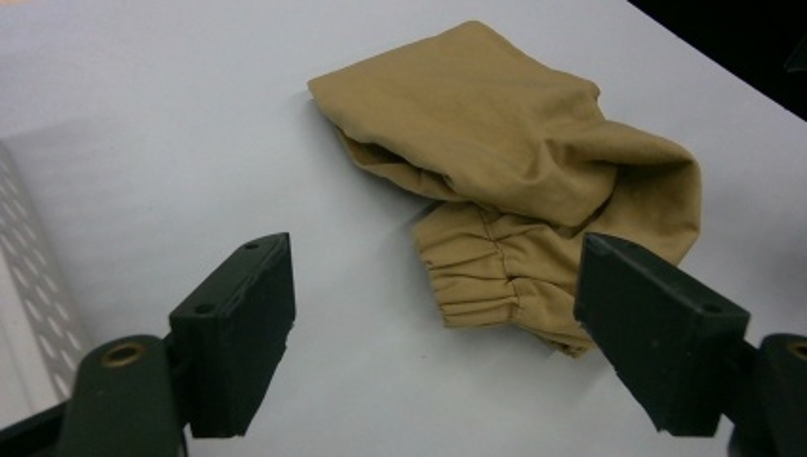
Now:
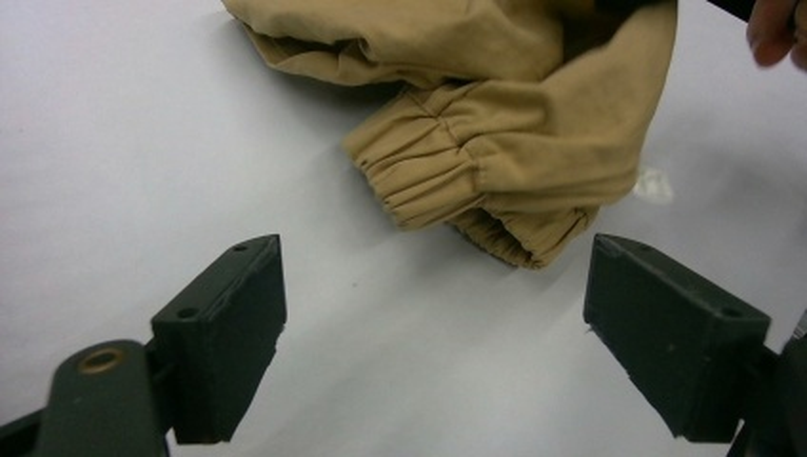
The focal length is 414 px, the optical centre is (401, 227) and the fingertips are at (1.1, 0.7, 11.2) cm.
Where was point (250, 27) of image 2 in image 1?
[341, 130]
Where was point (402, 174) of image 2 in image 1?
[458, 291]
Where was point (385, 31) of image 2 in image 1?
[468, 175]
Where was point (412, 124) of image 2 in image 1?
[474, 241]
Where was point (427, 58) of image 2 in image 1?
[500, 201]
